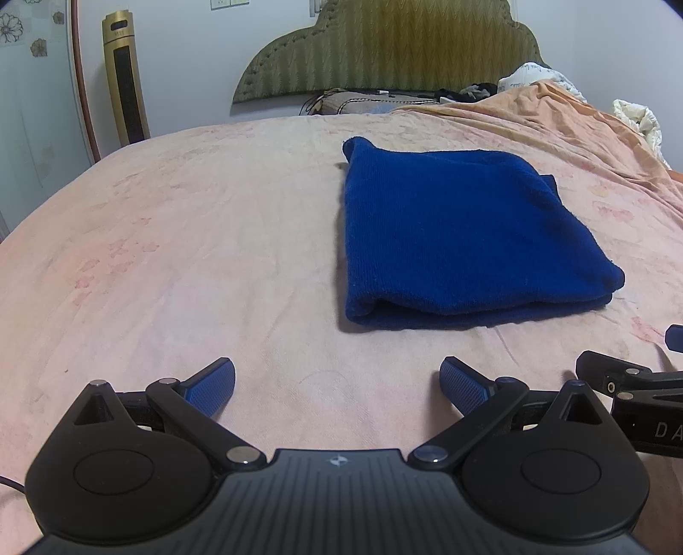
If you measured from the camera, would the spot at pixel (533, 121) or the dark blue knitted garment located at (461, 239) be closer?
The dark blue knitted garment located at (461, 239)
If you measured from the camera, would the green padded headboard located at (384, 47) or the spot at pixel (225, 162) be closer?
The spot at pixel (225, 162)
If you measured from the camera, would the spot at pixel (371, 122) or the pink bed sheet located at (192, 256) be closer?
The pink bed sheet located at (192, 256)
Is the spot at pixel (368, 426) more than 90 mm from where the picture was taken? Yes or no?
Yes
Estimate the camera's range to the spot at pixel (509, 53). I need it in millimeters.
Around 1297 mm
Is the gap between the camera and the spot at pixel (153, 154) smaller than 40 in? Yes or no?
Yes
